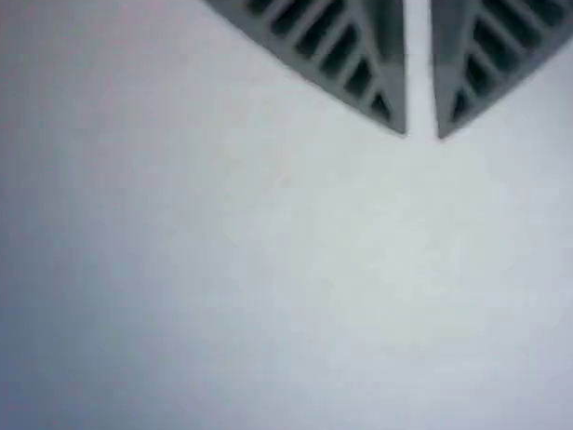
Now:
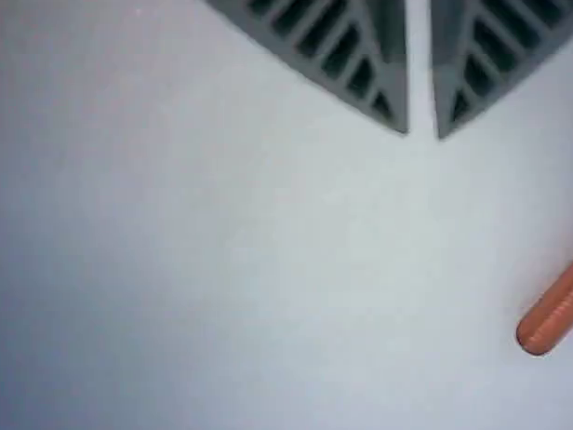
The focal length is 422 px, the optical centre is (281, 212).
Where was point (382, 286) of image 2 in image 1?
[296, 272]
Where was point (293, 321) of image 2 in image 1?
[208, 319]
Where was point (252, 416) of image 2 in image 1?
[172, 422]
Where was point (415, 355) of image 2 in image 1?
[331, 335]
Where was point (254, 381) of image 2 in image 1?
[171, 386]
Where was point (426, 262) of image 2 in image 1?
[336, 243]
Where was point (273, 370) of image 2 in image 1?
[190, 372]
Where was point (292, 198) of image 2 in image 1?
[200, 195]
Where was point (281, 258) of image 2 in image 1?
[192, 257]
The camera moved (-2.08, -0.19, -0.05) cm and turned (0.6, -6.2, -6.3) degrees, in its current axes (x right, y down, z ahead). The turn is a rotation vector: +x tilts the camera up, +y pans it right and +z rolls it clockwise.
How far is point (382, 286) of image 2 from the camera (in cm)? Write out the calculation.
In image 1: (296, 272)
Lens distortion: small
Corrected for the turn = (296, 272) rotated by (-0.6, 6.2, 6.3) degrees = (335, 281)
Parallax in x = 335 - 382 = -47 px
Pixels from centre = 335 - 281 = 54 px
Depth = (focal length · move right - pixels from centre · move ahead) / parallax = (422 · (-2.08) - 54 · (-0.05)) / (-47) = (-877.76 - (-2.7)) / (-47) = -875.06 / (-47) = 18.6 cm
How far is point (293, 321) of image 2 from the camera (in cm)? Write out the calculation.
In image 1: (208, 319)
Lens distortion: small
Corrected for the turn = (208, 319) rotated by (-0.6, 6.2, 6.3) degrees = (243, 316)
Parallax in x = 243 - 293 = -50 px
Pixels from centre = 243 - 281 = -38 px
Depth = (focal length · move right - pixels from centre · move ahead) / parallax = (422 · (-2.08) - (-38) · (-0.05)) / (-50) = (-877.76 - 1.9) / (-50) = -879.66 / (-50) = 17.6 cm
